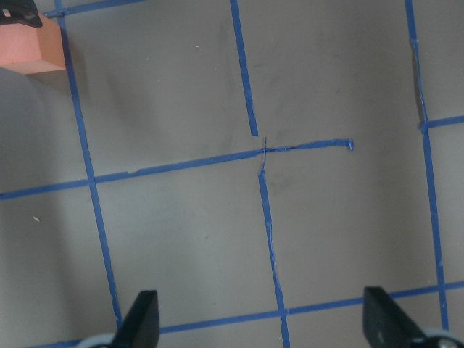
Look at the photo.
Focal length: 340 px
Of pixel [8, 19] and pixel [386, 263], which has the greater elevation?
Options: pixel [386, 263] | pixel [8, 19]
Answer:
pixel [8, 19]
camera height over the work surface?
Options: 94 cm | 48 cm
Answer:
48 cm
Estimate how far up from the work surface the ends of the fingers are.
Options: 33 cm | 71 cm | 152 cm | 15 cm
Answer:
33 cm
